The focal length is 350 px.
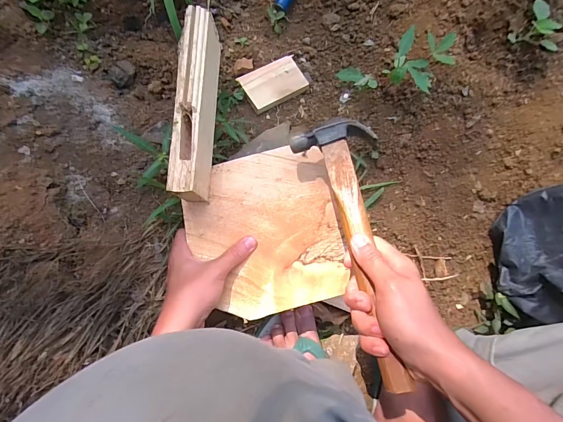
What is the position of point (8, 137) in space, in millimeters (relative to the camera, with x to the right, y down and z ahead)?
(-341, -92, 431)

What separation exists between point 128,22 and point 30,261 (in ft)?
1.356

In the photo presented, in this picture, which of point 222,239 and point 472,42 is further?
point 472,42

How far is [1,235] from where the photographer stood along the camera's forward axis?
1.275ft

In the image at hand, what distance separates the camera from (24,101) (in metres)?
0.451

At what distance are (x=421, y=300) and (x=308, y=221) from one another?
6.75 inches

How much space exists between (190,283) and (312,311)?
19.8cm

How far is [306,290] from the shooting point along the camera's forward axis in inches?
16.19

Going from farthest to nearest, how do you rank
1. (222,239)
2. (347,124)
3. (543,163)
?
(543,163)
(222,239)
(347,124)

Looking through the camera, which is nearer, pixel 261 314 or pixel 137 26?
pixel 261 314

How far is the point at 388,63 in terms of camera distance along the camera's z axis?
21.94 inches

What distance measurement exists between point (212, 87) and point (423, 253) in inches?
15.83

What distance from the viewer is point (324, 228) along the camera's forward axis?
42.4 centimetres

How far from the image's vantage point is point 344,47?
583mm

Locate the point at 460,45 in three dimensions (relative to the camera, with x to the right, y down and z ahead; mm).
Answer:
(278, -258, 537)

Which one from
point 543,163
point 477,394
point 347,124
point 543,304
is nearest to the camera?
point 477,394

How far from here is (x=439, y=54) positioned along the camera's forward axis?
0.473 m

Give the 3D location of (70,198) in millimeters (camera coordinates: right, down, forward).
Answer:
(-277, -17, 453)

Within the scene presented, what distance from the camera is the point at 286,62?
56.9 centimetres

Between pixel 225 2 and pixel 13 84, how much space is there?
347mm

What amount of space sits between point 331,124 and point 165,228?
26.9cm

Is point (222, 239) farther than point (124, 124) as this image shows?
No

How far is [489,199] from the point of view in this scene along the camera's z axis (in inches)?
21.37
